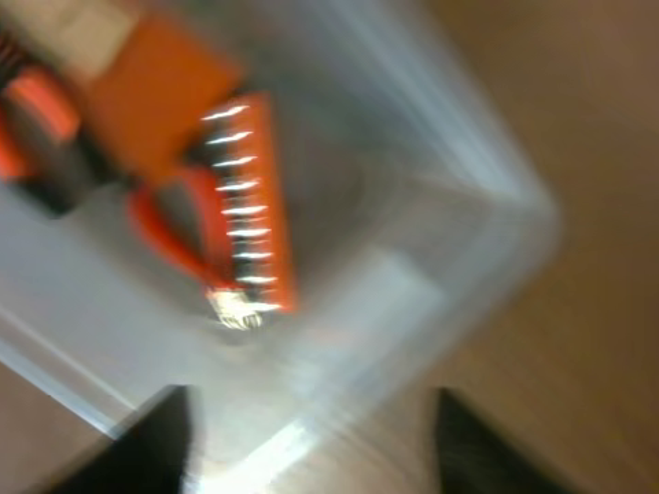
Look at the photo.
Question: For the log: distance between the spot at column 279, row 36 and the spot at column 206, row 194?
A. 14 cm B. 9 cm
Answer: B.

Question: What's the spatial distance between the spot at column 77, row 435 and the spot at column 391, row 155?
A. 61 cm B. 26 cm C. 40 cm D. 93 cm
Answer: B.

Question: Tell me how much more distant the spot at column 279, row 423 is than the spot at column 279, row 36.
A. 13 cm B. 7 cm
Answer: B.

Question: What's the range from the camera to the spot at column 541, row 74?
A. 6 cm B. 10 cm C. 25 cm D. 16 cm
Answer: C.

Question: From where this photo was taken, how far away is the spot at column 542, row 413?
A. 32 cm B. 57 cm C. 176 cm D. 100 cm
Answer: A.

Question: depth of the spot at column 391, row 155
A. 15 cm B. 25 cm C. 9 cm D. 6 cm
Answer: B.

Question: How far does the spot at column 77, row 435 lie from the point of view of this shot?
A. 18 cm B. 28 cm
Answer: B.

